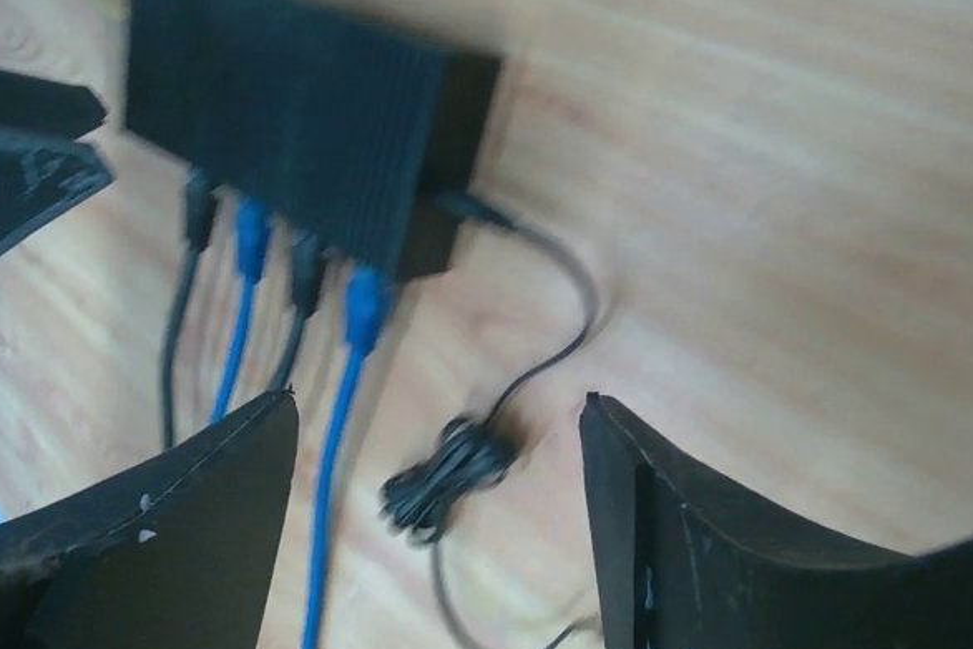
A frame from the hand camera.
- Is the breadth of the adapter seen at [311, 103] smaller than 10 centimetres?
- Yes
